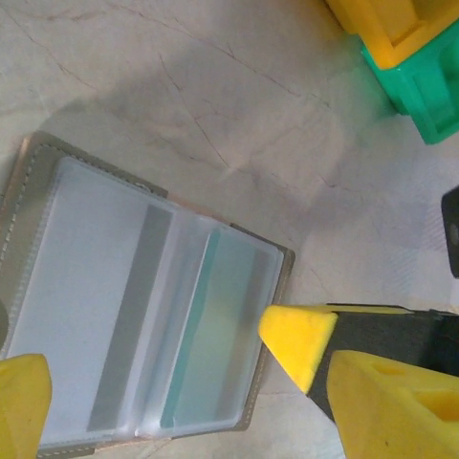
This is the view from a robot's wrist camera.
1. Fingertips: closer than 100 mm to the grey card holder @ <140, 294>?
yes
